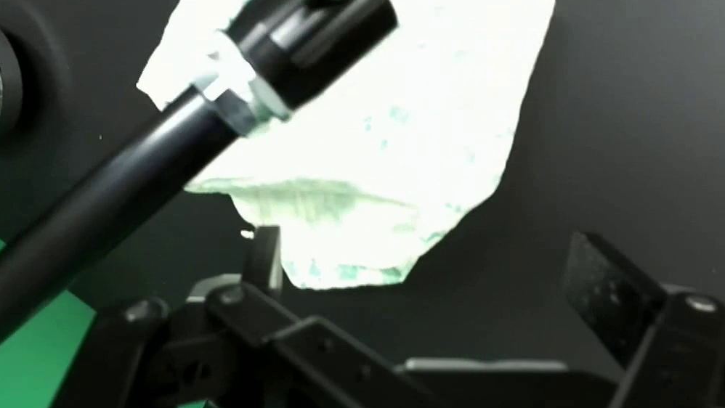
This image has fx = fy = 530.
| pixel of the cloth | (439, 97) |
